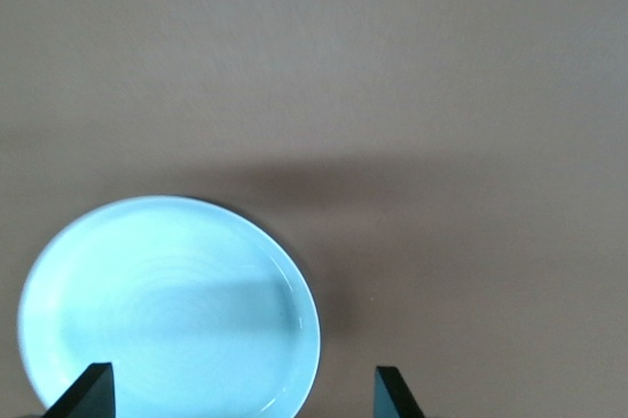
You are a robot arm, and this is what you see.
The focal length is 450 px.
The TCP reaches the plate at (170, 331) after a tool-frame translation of 0.059 metres to the left, 0.031 metres down and 0.126 metres forward.
